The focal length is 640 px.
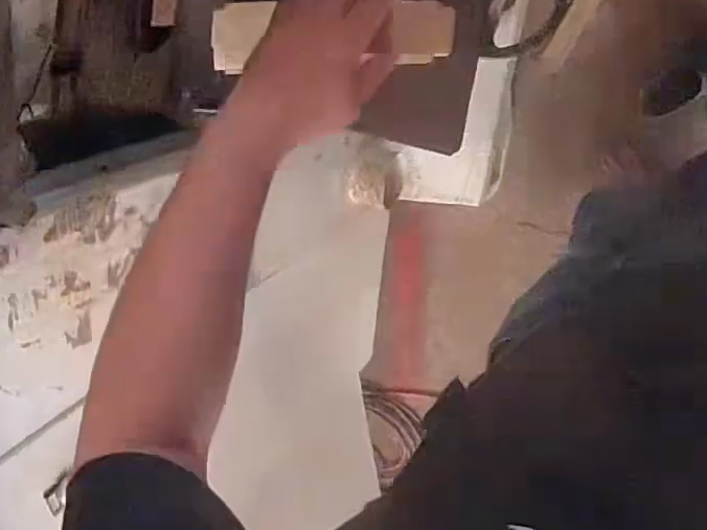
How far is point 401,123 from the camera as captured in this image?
52.9cm

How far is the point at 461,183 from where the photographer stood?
4.055 ft

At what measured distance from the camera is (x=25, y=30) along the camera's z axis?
1.349 metres

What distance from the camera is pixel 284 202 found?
973mm

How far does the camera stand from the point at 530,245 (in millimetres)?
1455

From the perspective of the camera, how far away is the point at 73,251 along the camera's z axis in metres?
0.547

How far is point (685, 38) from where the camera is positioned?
105.0 cm

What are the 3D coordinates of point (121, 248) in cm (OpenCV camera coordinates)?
(-23.4, -1.1, 61.1)

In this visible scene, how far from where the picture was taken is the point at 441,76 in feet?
1.702

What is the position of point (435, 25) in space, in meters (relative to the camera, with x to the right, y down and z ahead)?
(0.062, -0.197, 0.504)

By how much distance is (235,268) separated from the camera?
17.61 inches
